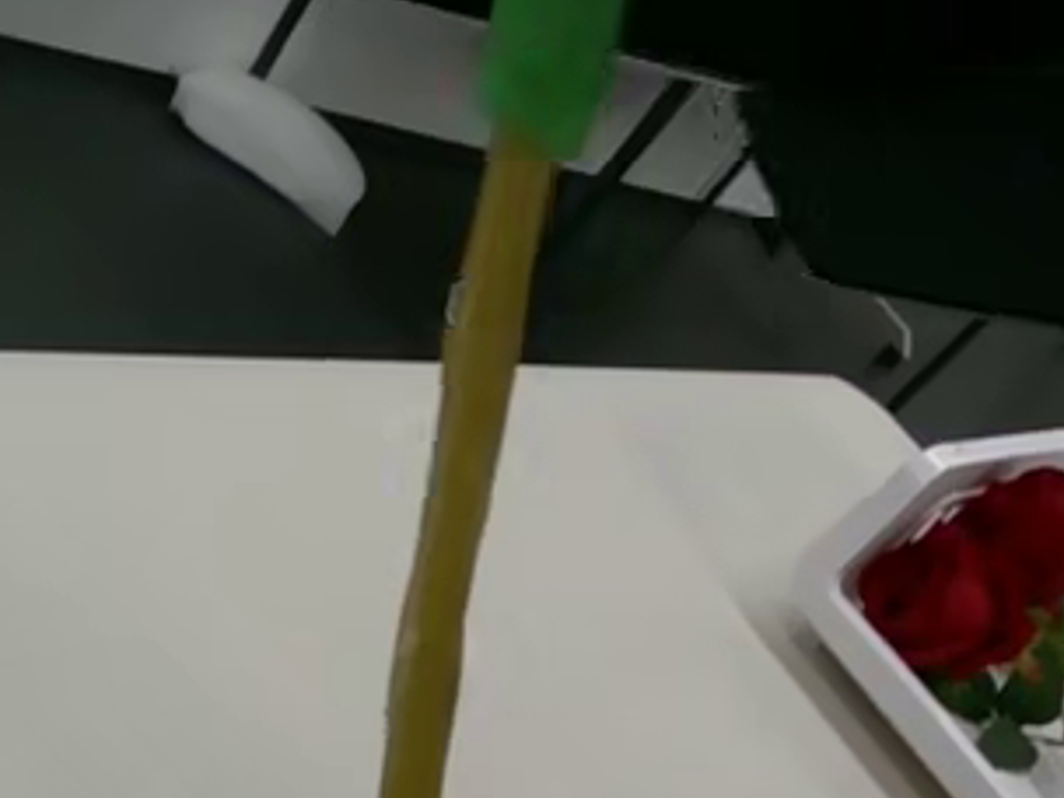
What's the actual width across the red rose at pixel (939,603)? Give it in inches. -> I'd estimate 3.1 in.
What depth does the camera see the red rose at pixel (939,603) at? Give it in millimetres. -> Close to 705 mm.
